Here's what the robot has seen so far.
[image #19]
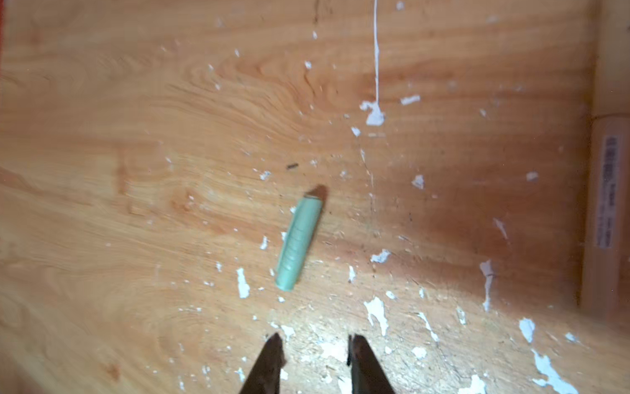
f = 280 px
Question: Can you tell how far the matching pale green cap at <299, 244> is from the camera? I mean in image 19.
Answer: 17.2 centimetres.

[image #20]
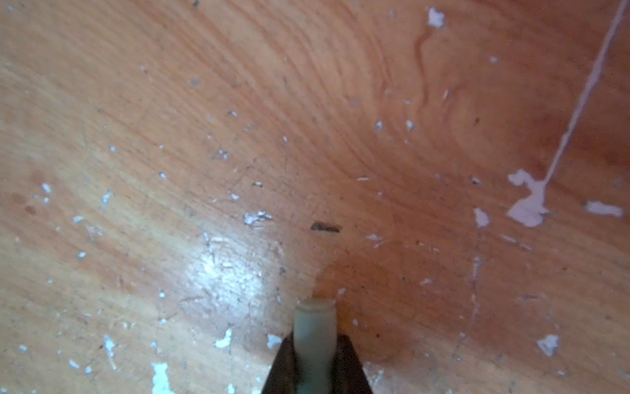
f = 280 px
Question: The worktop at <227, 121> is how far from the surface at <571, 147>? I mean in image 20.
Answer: 10.1 centimetres.

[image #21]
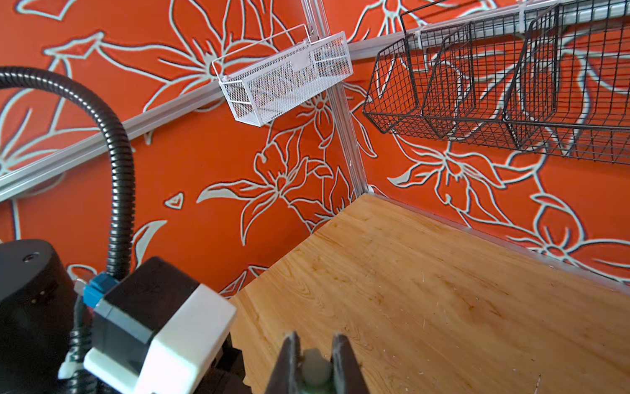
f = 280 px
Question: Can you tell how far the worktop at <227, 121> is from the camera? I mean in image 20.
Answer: 8.7 centimetres.

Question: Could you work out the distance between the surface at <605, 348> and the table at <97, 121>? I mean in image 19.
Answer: 41.1 centimetres.

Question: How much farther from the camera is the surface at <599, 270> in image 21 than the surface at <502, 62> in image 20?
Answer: 39.8 centimetres.

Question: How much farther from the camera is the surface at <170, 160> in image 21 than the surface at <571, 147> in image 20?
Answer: 52.1 centimetres.

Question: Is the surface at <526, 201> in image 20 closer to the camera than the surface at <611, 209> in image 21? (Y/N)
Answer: Y.

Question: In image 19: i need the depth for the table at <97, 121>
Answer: 29.1 centimetres.

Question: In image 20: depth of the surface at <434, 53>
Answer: 7.8 centimetres.

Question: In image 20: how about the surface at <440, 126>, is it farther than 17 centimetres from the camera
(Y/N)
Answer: N.

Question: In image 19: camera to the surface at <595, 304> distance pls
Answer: 11.7 centimetres.

